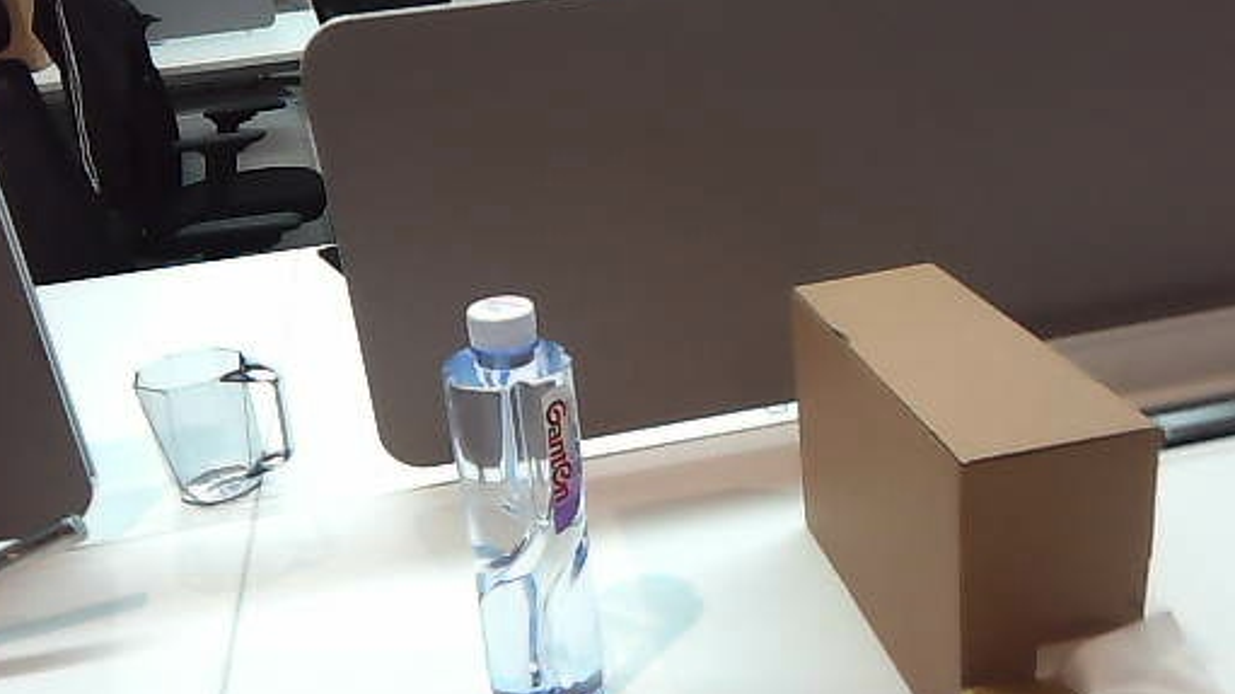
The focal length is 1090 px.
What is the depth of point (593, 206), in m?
0.765
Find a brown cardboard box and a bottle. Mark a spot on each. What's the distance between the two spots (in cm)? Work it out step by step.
Brown cardboard box: at (977, 477), depth ≈ 46.8 cm
Bottle: at (508, 392), depth ≈ 50.6 cm
Gap in the image plane ≈ 20.6 cm
Depth gap = 50.6 − 46.8 = 3.8 cm
Straight-line distance = √(gap in the image plane² + depth gap²) = √(20.6² + 3.8²) = 20.9 cm
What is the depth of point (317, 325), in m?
1.203
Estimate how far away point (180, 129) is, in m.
3.150
